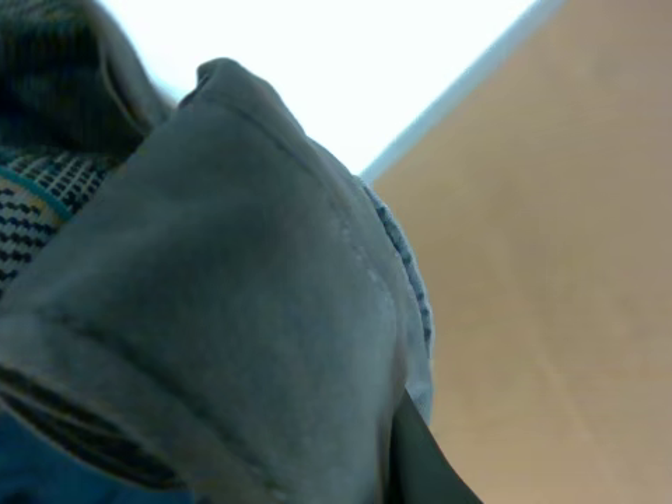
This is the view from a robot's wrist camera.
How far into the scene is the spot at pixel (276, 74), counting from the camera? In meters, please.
I'd estimate 0.312 meters.
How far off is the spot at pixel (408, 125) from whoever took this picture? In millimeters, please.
Somewhere near 446 millimeters.
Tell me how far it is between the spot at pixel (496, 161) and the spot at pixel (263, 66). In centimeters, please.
Best guess: 20.3 centimeters.
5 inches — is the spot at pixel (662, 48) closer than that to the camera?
No.
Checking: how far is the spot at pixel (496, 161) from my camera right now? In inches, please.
About 14.8 inches.
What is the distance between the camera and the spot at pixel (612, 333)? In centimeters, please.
Maybe 32.2 centimeters.
